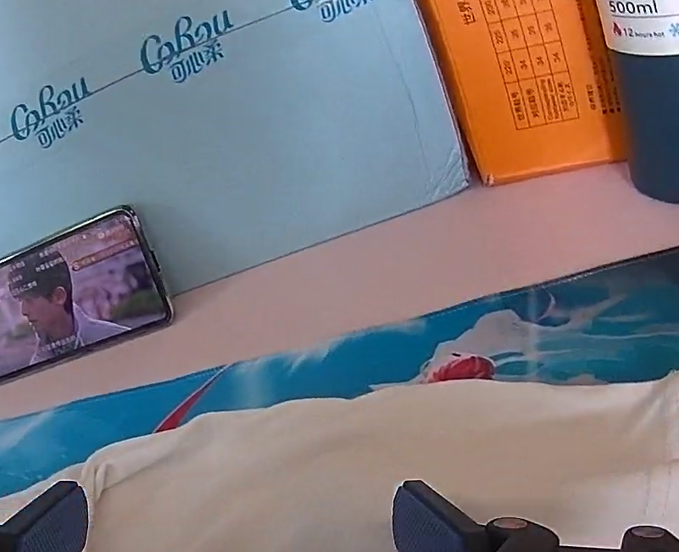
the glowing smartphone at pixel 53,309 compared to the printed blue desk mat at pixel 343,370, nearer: The printed blue desk mat
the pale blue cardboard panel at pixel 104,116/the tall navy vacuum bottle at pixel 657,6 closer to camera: The tall navy vacuum bottle
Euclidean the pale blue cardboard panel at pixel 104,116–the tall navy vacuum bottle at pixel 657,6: 29.2cm
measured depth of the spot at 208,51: 32.3cm
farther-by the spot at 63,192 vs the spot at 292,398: 8.4cm
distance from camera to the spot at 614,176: 34.0cm
